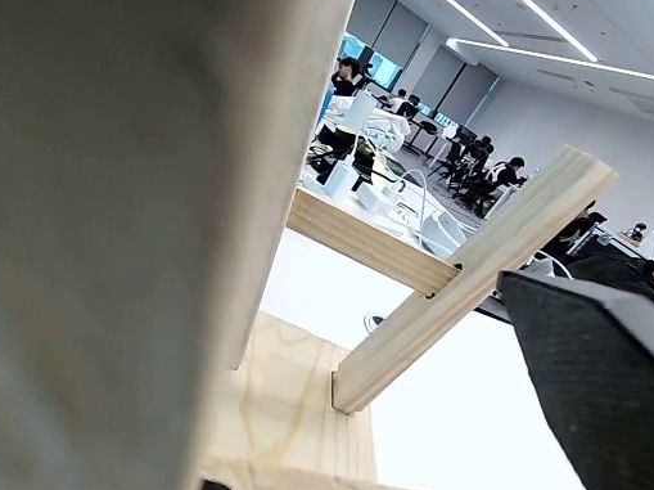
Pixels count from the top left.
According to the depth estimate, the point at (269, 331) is 12.0 inches from the camera.
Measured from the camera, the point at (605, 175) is 8.3 inches away.
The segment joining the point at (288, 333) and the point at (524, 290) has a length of 10.0 inches.
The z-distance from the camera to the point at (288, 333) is 12.5 inches.
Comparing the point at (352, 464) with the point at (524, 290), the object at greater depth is the point at (352, 464).
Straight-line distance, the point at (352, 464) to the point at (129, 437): 8.8 inches.
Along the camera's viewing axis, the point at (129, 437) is 2.3 inches out.
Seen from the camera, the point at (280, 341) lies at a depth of 12.0 inches.
